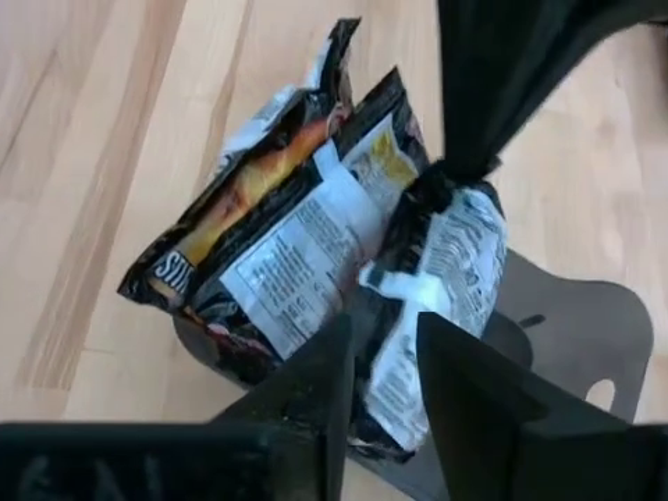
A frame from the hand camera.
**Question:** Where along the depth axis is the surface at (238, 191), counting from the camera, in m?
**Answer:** 0.157 m

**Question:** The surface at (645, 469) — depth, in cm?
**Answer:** 3.6 cm

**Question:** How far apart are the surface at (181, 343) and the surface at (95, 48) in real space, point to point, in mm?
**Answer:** 213 mm

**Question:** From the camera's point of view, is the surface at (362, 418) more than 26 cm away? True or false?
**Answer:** false

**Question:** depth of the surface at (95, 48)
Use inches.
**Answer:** 12.0 in

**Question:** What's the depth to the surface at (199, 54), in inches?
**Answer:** 12.5 in

